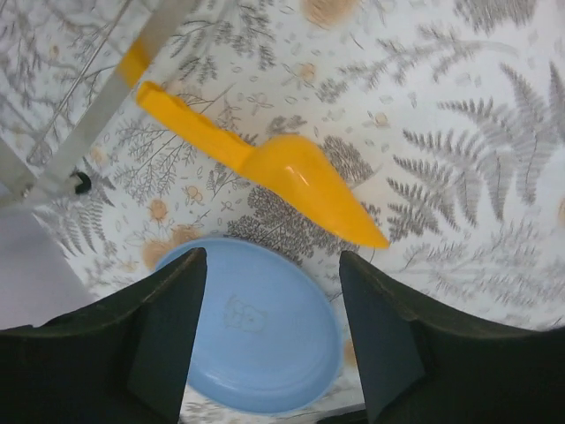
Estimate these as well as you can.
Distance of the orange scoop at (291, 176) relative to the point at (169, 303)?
15.0 cm
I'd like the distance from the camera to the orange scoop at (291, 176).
23.4 cm
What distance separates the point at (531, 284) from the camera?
26.3 cm
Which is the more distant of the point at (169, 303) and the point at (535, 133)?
the point at (535, 133)
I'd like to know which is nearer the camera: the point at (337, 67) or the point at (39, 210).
the point at (337, 67)
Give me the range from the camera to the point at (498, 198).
24.9 cm
